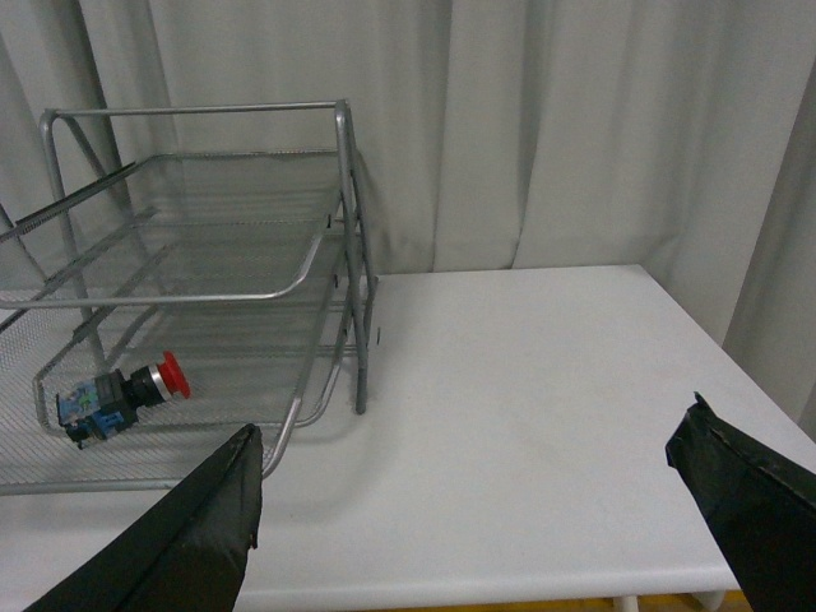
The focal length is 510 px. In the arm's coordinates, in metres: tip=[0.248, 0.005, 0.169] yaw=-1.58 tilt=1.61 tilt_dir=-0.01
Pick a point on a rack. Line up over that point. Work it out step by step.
Rack: at (346, 191)
Where the gripper would land: below the picture
Gap right in the picture ≈ -0.072 m
Gap up in the picture ≈ 0.408 m
Picture right, in the arm's axes = (cos(yaw), sin(yaw)) = (cos(-1.58), sin(-1.58)) = (-0.009, -1.000)
Picture up, in the arm's axes = (-sin(yaw), cos(yaw)) = (1.000, -0.009)
Move = gap right × picture right + gap up × picture up = -0.072 × (-0.009, -1.000) + 0.408 × (1.000, -0.009) = (0.409, 0.068) m
New position = tip + move = (0.248, 0.005) + (0.409, 0.068) = (0.657, 0.073) m
Distance to move = √(0.409² + 0.068²) = 0.415 m
Lined up before moving (within 0.02 m)? 0.415 ≥ 0.02, so no
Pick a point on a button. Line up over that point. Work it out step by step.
Button: at (119, 394)
Where the gripper would land: below the picture
Gap right in the picture ≈ -0.212 m
Gap up in the picture ≈ 0.201 m
Picture right, in the arm's axes = (cos(yaw), sin(yaw)) = (cos(-1.58), sin(-1.58)) = (-0.009, -1.000)
Picture up, in the arm's axes = (-sin(yaw), cos(yaw)) = (1.000, -0.009)
Move = gap right × picture right + gap up × picture up = -0.212 × (-0.009, -1.000) + 0.201 × (1.000, -0.009) = (0.203, 0.210) m
New position = tip + move = (0.248, 0.005) + (0.203, 0.210) = (0.451, 0.215) m
Distance to move = √(0.203² + 0.210²) = 0.292 m
Lined up before moving (within 0.02 m)? 0.292 ≥ 0.02, so no
